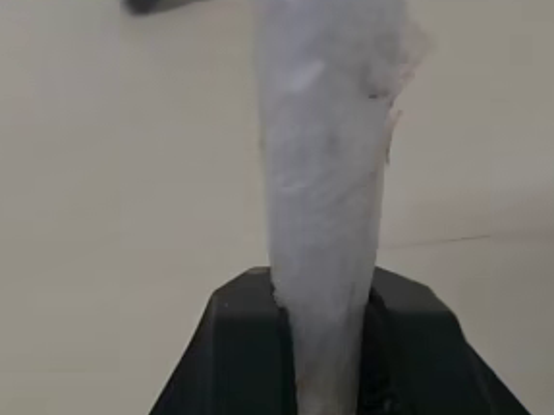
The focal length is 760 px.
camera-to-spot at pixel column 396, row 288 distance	8.1 centimetres
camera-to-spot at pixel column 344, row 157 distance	7.4 centimetres
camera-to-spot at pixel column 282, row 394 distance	6.6 centimetres
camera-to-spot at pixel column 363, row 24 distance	6.9 centimetres
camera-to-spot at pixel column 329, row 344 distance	8.1 centimetres
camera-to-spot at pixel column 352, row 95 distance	7.1 centimetres
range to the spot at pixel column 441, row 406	6.7 centimetres
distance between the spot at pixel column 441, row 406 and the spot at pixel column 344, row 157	2.4 centimetres
